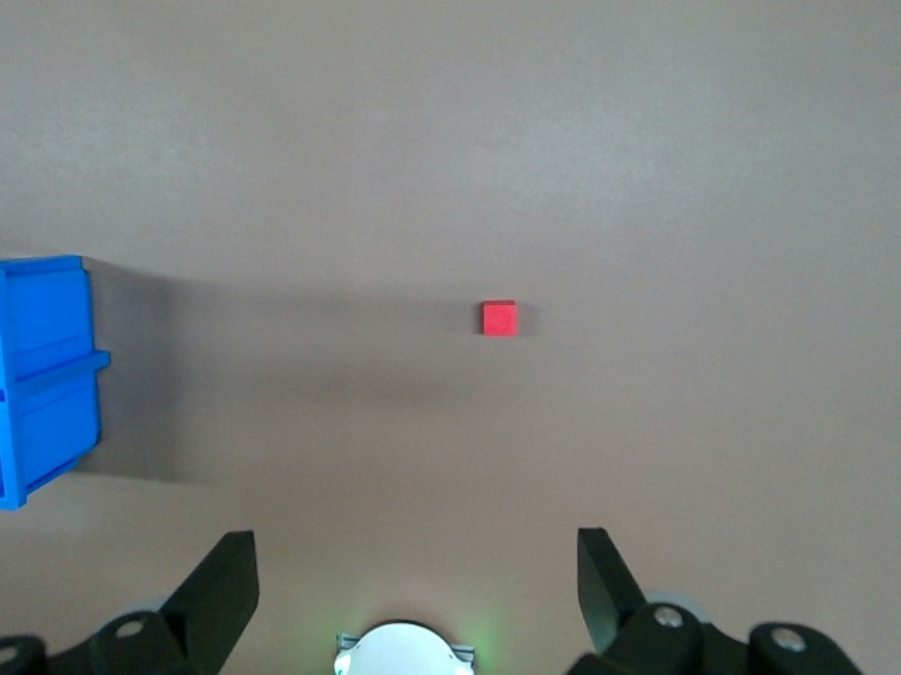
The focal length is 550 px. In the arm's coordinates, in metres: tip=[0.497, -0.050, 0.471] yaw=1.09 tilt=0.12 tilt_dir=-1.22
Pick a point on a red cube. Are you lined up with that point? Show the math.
Red cube: pixel (499, 312)
Spot straight below the gripper: (475, 305)
Gap right in the image ≈ 0.027 m
Gap up in the image ≈ -0.003 m
Image right, in the arm's axes = (cos(yaw), sin(yaw)) = (cos(1.09), sin(1.09)) = (0.462, 0.887)
Image up, in the arm's axes = (-sin(yaw), cos(yaw)) = (-0.887, 0.462)
Move = gap right × image right + gap up × image up = 0.027 × (0.462, 0.887) + (-0.003) × (-0.887, 0.462) = (0.015, 0.023) m
Target = tip + move = (0.497, -0.050) + (0.015, 0.023) = (0.512, -0.027) m
Distance to move = √(0.015² + 0.023²) = 0.027 m
Lined up (within 0.02 m)? 0.027 ≥ 0.02, so no
